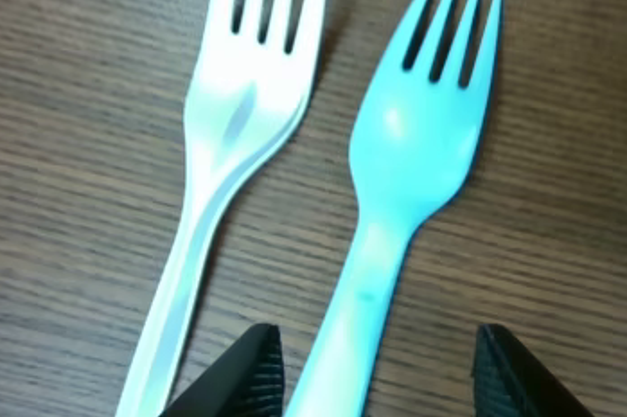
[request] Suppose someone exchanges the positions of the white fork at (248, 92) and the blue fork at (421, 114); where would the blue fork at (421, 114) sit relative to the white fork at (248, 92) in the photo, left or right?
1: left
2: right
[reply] 1: left
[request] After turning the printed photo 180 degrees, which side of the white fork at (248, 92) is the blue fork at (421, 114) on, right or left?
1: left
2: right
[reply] 1: left
